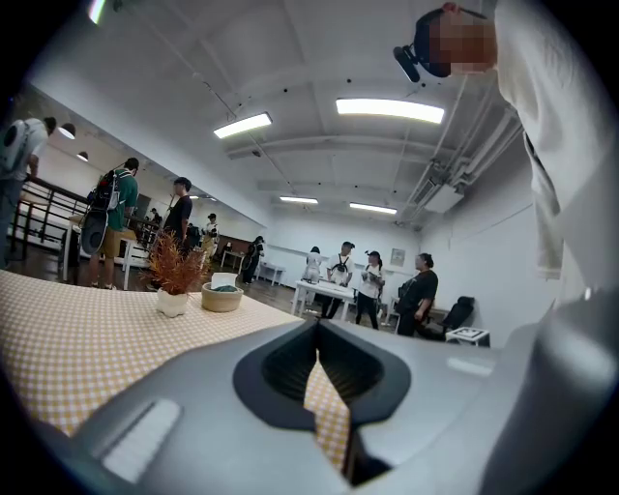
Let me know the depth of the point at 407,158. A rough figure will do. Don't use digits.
Two hundred fifteen centimetres.
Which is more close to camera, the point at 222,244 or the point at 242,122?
The point at 242,122.
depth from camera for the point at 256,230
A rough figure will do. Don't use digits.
Five hundred seventy-one centimetres.
